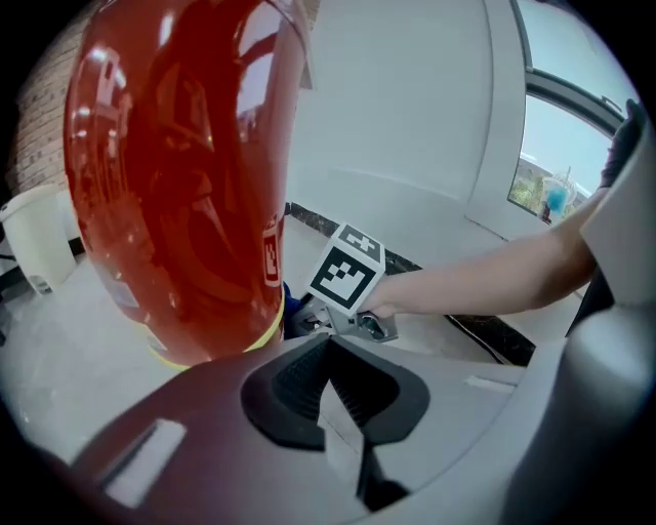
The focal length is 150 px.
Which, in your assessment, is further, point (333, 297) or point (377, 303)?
point (377, 303)

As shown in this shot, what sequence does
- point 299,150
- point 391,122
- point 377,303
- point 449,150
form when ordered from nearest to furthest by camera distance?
point 377,303, point 449,150, point 391,122, point 299,150

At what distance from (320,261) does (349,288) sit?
0.040 m

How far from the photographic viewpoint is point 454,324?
0.394 metres

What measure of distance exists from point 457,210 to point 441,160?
0.527 ft

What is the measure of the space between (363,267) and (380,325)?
4.23 inches

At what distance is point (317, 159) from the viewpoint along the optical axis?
0.745 meters

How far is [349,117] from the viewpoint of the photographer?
1.776 feet

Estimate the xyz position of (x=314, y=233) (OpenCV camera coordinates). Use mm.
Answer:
(-70, -144, 838)

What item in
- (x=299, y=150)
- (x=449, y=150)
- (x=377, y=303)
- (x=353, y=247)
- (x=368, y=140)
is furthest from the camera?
(x=299, y=150)

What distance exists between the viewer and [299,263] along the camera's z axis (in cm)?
55.5

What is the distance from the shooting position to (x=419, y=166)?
0.409 m

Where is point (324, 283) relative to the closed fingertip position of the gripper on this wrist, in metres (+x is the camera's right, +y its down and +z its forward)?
(-0.011, -0.028, 0.049)

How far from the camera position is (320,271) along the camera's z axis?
0.158 m

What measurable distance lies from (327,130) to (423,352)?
3.189 ft

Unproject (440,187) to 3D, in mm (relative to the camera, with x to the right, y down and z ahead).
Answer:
(342, -219, 380)

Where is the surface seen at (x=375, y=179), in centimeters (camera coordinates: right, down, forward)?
(18.6, -30.5, 53.8)

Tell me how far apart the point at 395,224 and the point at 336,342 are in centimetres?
52.4

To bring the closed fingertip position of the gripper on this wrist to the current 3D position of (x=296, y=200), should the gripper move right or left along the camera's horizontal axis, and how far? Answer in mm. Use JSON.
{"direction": "left", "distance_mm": 201}

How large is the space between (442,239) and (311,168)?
74.0 centimetres

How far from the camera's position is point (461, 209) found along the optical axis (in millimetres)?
348

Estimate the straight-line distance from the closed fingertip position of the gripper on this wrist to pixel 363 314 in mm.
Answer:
102

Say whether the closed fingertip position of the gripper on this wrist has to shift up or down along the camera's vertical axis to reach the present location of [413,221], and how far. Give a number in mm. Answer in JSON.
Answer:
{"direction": "up", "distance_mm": 179}

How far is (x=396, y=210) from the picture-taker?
507 millimetres

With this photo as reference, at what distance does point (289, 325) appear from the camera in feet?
0.696

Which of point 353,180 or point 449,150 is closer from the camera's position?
point 449,150

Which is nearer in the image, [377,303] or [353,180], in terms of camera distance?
[377,303]
